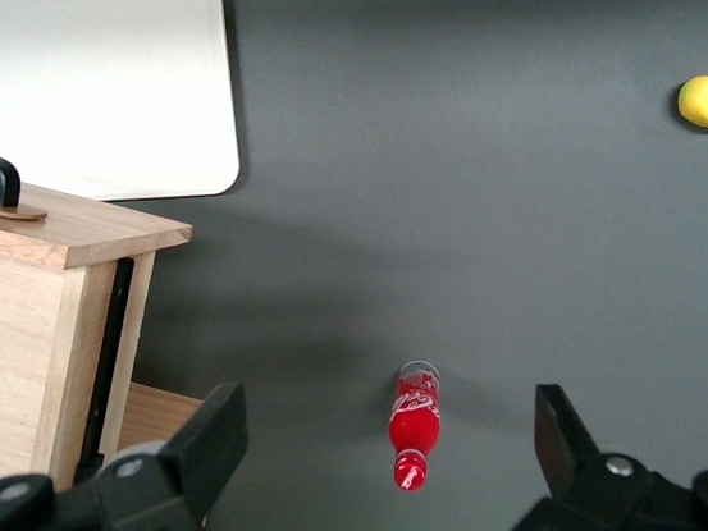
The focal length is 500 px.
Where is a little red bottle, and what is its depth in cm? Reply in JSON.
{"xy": [412, 442], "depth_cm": 47.1}
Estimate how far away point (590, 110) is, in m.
0.56
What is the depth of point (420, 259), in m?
0.59
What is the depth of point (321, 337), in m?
0.61
